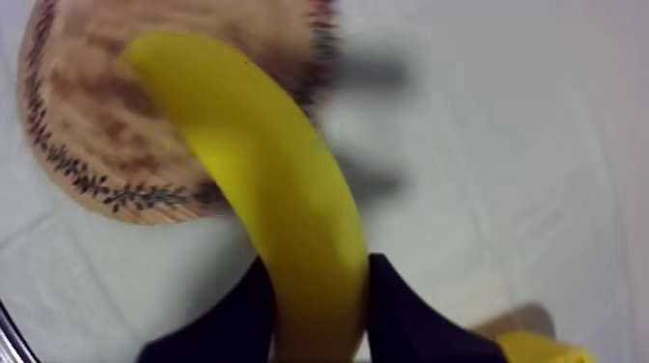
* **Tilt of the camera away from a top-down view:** 10 degrees
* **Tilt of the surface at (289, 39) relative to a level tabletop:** 6 degrees
